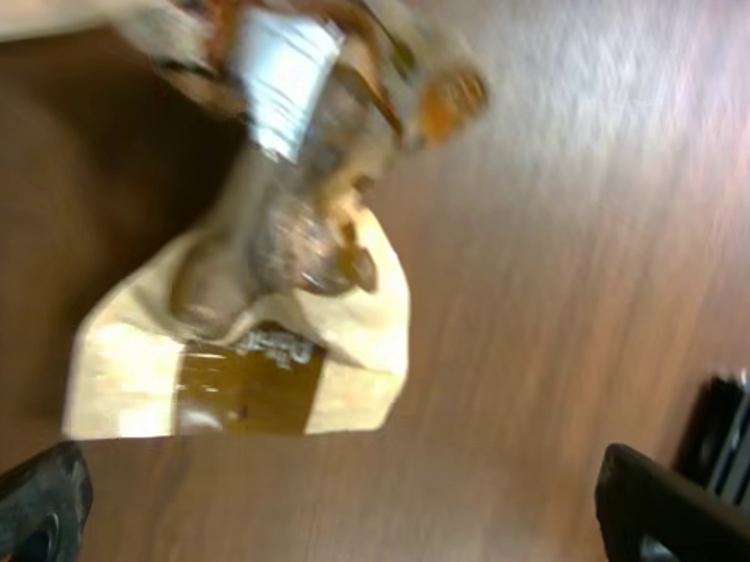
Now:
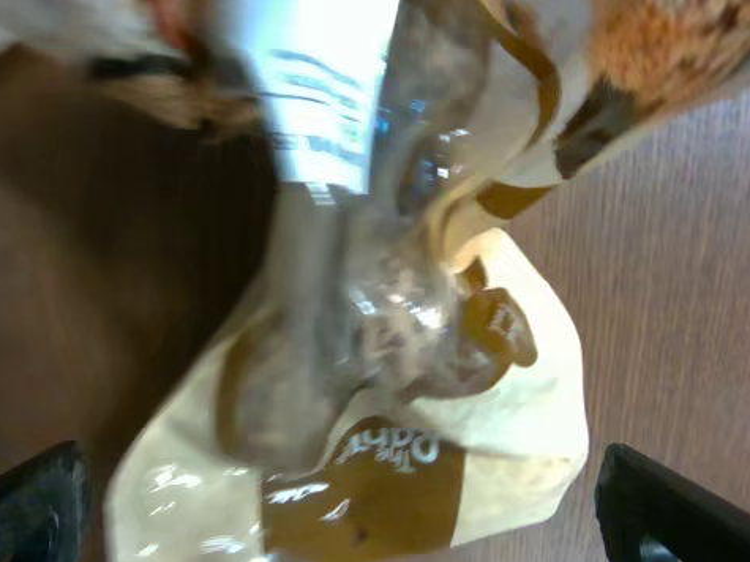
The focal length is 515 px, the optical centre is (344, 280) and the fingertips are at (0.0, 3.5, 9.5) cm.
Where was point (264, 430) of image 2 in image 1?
[200, 305]
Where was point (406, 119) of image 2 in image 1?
[322, 131]
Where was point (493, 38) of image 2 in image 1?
[371, 102]
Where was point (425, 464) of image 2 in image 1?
[298, 364]
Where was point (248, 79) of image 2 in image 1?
[245, 91]
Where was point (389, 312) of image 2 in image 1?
[292, 237]
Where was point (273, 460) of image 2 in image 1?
[201, 327]
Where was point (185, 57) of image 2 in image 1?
[215, 71]
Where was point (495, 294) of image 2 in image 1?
[359, 249]
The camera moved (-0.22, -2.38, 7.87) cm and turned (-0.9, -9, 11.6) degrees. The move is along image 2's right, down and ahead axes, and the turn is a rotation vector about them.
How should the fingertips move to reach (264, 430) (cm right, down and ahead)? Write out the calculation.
Same point in image 1: (200, 305)
Lens distortion: small
With the camera's turn undone = (200, 305) rotated by (0.9, 9, -11.6) degrees = (291, 316)
Disparity in y = 316 − 430 = -114 px
Pixels from centre = 316 − 280 = 36 px
Depth = (focal length × move down − pixels from centre × move ahead) ÷ disparity = (515 × (-2.38) − 36 × 7.87) ÷ (-114) = (-1225.7 − 283.32) ÷ (-114) = -1509.02 ÷ (-114) = 13.2 cm
Right of the camera = (x − centre x) × depth ÷ focal length = (264 − 344) × 13.2 ÷ 515 = -2.1 cm
Down from the camera = (y − centre y) × depth ÷ focal length = (430 − 280) × 13.2 ÷ 515 = 3.8 cm
From the fingertips = (right, down, depth) − fingertips = (-2.1, 3.8, 13.2) − (0.0, 3.5, 9.5) = (-2.1, 0.3, 3.7) cm
Between the fingers? no
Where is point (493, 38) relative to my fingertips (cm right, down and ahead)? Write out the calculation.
Same point in image 1: (371, 102)
Lens distortion: small
With the camera's turn undone = (371, 102) rotated by (0.9, 9, -11.6) degrees = (415, 80)
Disparity in x = 415 − 493 = -78 px
Pixels from centre = 415 − 344 = 71 px
Depth = (focal length × move right − pixels from centre × move ahead) ÷ disparity = (515 × (-0.22) − 71 × 7.87) ÷ (-78) = (-113.3 − 558.77) ÷ (-78) = -672.07 ÷ (-78) = 8.6 cm
Right of the camera = (x − centre x) × depth ÷ focal length = (493 − 344) × 8.6 ÷ 515 = 2.5 cm
Down from the camera = (y − centre y) × depth ÷ focal length = (38 − 280) × 8.6 ÷ 515 = -4.0 cm
From the fingertips = (right, down, depth) − fingertips = (2.5, -4.0, 8.6) − (0.0, 3.5, 9.5) = (2.5, -7.5, -0.9) cm
Between the fingers? no
